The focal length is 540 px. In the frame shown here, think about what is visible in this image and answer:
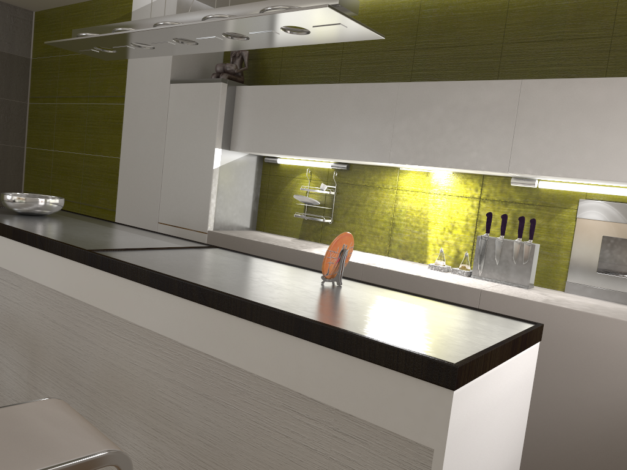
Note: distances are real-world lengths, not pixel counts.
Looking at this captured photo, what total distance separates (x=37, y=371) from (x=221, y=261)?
49.9 inches

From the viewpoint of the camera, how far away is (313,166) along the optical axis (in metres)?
3.62

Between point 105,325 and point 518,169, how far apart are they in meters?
1.97

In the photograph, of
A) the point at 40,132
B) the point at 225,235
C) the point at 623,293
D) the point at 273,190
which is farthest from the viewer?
the point at 40,132

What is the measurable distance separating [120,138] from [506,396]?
361 centimetres

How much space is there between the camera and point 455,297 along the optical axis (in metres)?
2.57

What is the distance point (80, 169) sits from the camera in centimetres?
457

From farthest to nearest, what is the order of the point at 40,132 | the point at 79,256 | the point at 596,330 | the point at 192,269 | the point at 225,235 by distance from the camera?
the point at 40,132, the point at 225,235, the point at 596,330, the point at 79,256, the point at 192,269

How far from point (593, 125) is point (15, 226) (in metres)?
2.59

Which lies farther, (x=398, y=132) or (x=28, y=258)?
(x=398, y=132)

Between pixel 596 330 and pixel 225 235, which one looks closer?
pixel 596 330

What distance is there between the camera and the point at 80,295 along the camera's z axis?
205 cm

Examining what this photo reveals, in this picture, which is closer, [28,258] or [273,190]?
[28,258]

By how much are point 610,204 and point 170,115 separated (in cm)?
283

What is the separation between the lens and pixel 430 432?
3.88ft

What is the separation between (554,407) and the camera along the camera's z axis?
230 centimetres

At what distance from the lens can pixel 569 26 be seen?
269cm

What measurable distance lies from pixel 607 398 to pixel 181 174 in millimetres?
2849

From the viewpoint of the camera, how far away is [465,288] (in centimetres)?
254

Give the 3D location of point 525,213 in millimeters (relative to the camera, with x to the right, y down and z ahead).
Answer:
(1101, -110, 2818)

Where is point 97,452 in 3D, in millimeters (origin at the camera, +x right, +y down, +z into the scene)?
(-548, 553, 1379)

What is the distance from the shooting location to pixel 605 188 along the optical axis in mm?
2560

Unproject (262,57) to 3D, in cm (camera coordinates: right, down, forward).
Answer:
(-37, -128, 394)
